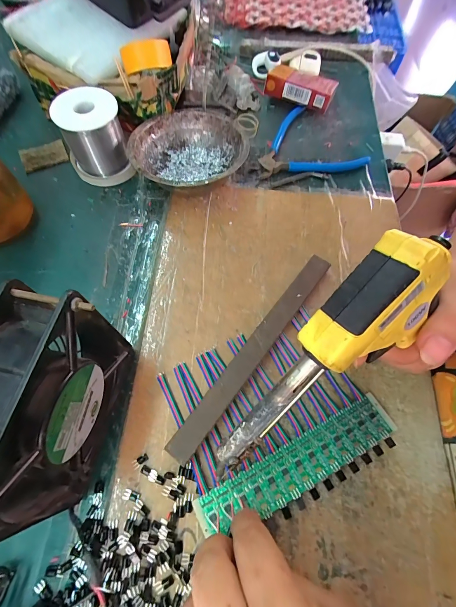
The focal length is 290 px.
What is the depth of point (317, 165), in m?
0.365
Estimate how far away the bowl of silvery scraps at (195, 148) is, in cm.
32.9
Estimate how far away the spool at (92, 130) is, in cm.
31.9
